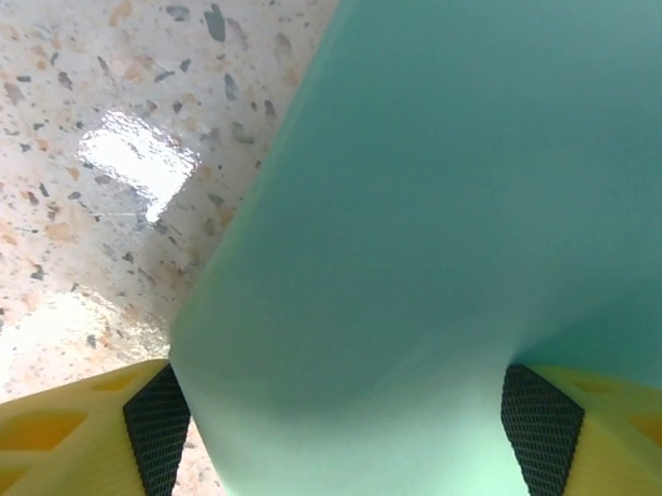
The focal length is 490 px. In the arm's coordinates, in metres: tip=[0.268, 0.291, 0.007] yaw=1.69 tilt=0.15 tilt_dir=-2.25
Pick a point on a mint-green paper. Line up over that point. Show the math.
Mint-green paper: at (498, 183)
Where the gripper would land: (351, 377)
Error right in the image ≈ 0.024 m
Error up in the image ≈ 0.039 m
Image right, in the arm's axes = (cos(yaw), sin(yaw)) = (cos(1.69), sin(1.69)) = (-0.119, 0.993)
Image up, in the arm's axes = (-sin(yaw), cos(yaw)) = (-0.993, -0.119)
Move = error right × image right + error up × image up = 0.024 × (-0.119, 0.993) + 0.039 × (-0.993, -0.119) = (-0.042, 0.019) m
New position = tip + move = (0.268, 0.291) + (-0.042, 0.019) = (0.226, 0.310) m
Distance to move = √((-0.042)² + 0.019²) = 0.046 m
Lined up already (within 0.02 m)? 0.046 ≥ 0.02, so no
